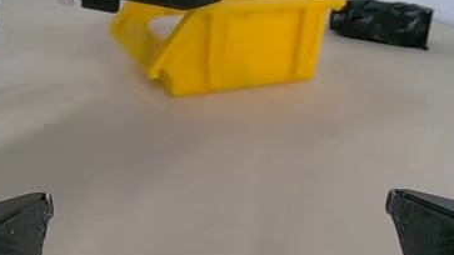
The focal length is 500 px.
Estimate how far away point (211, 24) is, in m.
0.388
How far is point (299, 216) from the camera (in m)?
0.286
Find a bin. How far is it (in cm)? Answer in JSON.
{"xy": [235, 41], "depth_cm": 40.9}
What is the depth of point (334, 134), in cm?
38.1
